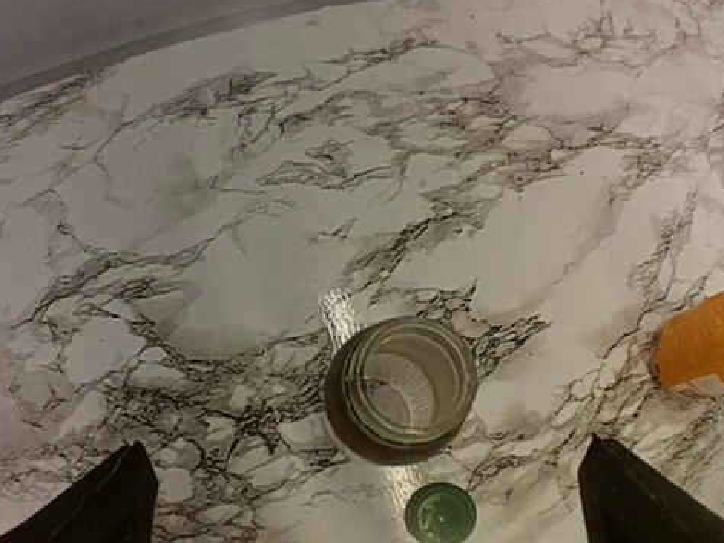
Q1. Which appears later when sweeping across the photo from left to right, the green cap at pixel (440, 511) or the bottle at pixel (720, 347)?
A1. The bottle

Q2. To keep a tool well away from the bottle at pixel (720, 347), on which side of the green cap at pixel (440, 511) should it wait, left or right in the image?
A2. Left

